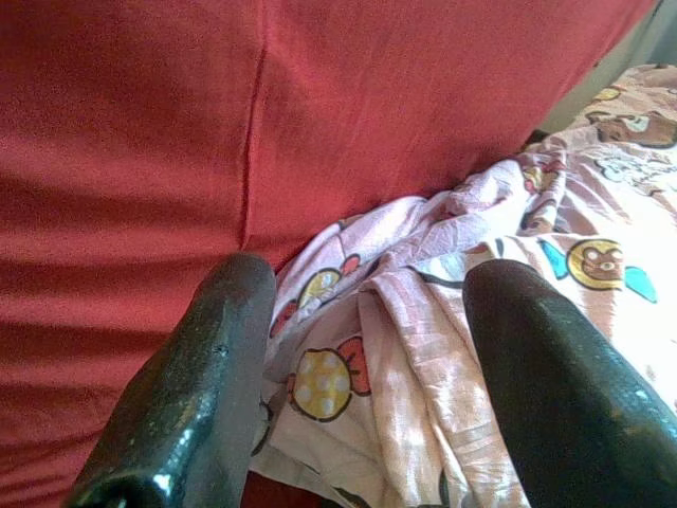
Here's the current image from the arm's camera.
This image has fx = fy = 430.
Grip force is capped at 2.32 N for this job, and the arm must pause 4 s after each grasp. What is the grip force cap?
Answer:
The grip force is capped at 2.32 N.
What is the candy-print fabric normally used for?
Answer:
It looks like bedding, which is normally used to cover a bed or a person sleeping.
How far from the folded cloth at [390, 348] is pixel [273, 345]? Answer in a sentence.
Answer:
Going straight from pixel [273, 345] to the folded cloth at [390, 348] covers 0.119 meters.
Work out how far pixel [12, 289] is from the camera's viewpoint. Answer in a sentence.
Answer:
The estimated depth of pixel [12, 289] from the camera is 0.203 meters.
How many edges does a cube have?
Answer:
Twelve edges.
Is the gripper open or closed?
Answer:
It's open.
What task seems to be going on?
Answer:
Handling or tidying fabric, perhaps bedding.
